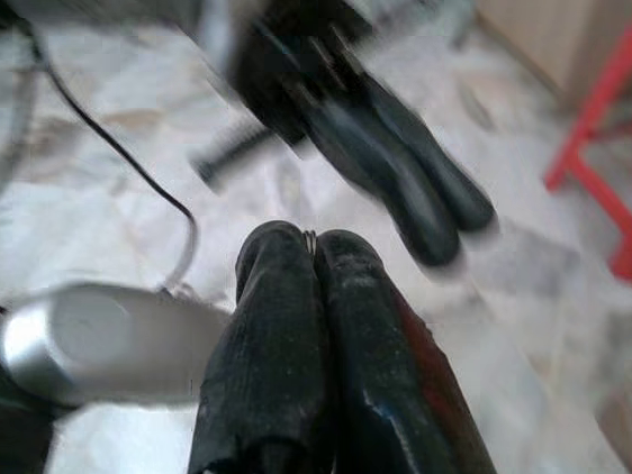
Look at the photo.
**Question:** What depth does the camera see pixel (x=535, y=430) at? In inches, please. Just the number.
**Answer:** 33.1

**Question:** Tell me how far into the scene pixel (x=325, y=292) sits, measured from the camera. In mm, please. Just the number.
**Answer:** 73

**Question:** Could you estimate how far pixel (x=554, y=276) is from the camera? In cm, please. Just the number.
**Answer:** 101.9

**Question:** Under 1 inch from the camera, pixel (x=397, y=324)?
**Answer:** no

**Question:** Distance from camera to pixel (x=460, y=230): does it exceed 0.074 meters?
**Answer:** yes

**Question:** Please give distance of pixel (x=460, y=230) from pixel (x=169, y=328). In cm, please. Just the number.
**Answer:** 24.7

